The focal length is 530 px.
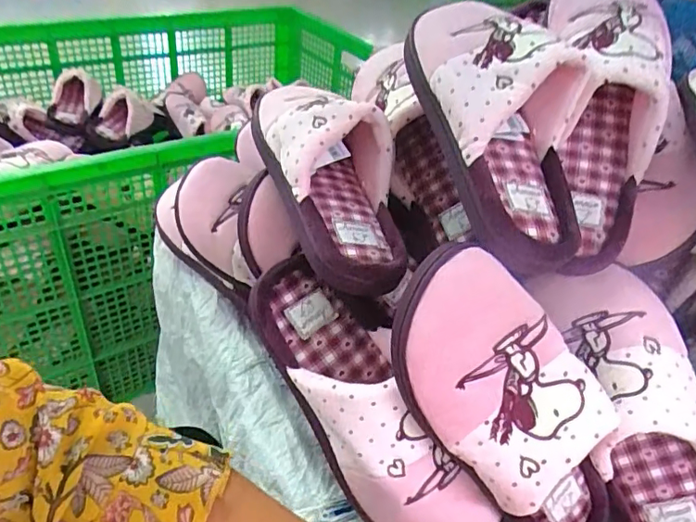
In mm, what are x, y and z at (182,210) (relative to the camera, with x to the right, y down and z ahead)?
(-151, -46, 482)

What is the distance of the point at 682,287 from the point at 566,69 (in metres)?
0.22

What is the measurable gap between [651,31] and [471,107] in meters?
0.15

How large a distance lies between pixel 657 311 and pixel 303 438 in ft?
0.93

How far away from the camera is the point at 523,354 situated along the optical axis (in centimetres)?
32.5

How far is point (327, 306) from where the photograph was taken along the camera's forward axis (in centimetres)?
40.5

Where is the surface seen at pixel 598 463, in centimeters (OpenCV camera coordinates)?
(17.8, 14.4, 38.7)

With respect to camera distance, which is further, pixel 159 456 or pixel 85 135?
pixel 85 135

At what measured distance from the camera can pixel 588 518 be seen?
1.319ft

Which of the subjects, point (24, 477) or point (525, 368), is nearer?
point (24, 477)

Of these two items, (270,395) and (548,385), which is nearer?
(548,385)

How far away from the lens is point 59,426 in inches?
10.43

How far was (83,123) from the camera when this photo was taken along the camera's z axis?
1.01m

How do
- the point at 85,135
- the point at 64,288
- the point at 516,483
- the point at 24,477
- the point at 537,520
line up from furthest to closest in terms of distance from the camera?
the point at 85,135, the point at 64,288, the point at 537,520, the point at 516,483, the point at 24,477

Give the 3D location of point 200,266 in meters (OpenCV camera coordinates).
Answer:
(-0.156, 0.006, 0.559)

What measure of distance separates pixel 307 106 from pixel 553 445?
0.30 meters

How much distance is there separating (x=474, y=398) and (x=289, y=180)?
201 mm

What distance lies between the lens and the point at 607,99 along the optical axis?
1.410 ft

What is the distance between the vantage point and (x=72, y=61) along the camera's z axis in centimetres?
113.8

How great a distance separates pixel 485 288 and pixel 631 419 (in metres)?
0.14

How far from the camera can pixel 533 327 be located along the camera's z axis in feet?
1.07

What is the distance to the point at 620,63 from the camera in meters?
0.37

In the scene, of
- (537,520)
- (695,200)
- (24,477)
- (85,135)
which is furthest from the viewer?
(85,135)
